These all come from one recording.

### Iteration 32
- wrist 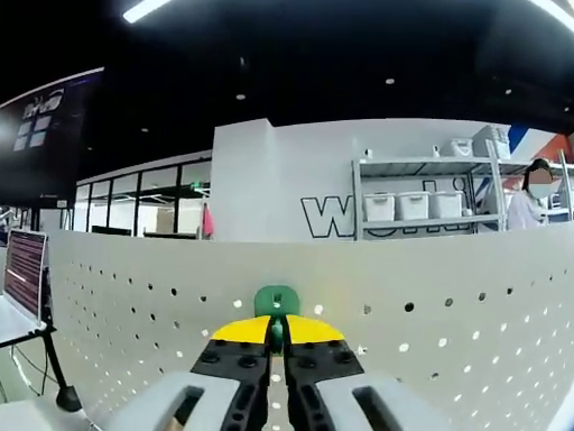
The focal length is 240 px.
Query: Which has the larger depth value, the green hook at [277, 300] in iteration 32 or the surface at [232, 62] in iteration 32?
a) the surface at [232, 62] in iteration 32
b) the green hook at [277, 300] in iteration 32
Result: a)
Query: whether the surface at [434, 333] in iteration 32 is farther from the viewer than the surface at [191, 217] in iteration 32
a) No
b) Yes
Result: a)

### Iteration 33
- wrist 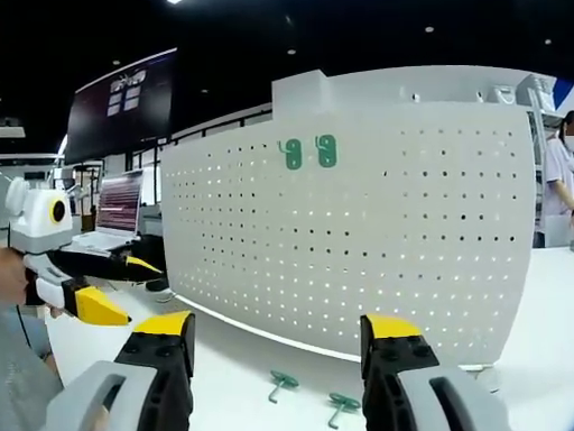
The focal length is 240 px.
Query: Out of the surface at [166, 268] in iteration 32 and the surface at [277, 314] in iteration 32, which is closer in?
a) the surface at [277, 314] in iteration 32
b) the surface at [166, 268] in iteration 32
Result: a)
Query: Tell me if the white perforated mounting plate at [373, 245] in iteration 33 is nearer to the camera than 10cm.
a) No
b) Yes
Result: a)

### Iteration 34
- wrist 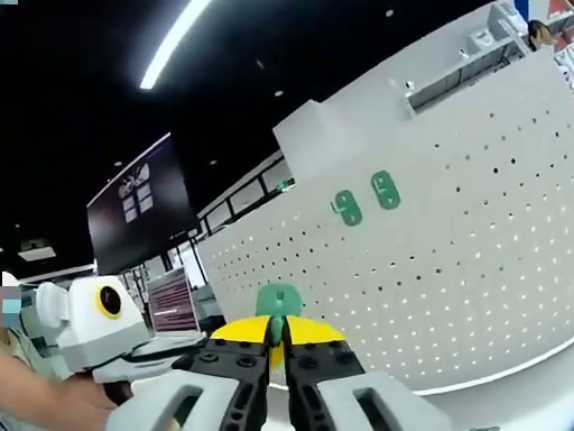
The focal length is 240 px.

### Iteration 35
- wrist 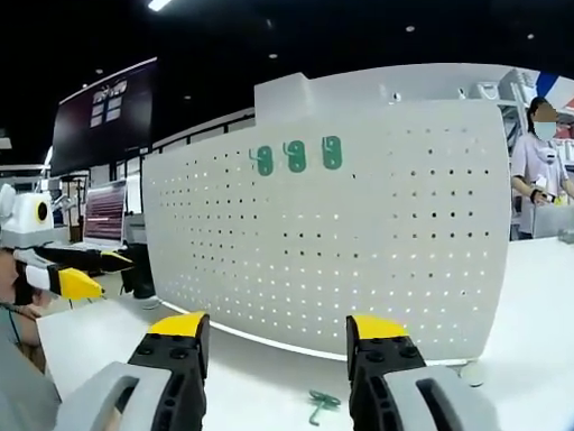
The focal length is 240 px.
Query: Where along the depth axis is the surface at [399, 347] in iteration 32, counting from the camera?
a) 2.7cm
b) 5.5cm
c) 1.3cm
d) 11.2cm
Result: d)
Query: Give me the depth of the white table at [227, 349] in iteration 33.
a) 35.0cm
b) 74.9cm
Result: a)
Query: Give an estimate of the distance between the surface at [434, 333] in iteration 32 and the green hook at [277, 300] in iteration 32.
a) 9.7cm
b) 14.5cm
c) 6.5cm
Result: a)
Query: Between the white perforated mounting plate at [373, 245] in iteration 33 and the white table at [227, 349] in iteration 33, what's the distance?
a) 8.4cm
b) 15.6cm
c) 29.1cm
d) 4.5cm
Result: c)
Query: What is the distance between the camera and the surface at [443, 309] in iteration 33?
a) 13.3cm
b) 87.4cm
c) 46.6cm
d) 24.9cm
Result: d)
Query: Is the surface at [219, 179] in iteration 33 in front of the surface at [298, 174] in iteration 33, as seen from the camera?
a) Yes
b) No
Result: b)
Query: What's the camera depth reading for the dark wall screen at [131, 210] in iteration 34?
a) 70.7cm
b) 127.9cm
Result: a)
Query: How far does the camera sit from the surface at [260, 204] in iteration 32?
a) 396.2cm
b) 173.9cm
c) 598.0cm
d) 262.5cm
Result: d)
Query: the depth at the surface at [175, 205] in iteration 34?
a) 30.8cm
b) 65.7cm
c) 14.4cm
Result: b)
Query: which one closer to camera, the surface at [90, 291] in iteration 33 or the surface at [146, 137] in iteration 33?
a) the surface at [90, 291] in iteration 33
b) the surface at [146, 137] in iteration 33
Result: a)
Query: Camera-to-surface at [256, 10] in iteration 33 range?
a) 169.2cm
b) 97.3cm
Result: a)
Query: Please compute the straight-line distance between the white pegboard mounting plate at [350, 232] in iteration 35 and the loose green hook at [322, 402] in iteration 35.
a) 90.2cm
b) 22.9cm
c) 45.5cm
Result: b)
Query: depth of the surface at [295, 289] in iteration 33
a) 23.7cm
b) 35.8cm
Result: b)
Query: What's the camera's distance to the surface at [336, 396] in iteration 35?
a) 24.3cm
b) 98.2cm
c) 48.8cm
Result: a)
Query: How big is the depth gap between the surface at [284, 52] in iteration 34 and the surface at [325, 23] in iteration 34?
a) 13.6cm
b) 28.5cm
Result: b)
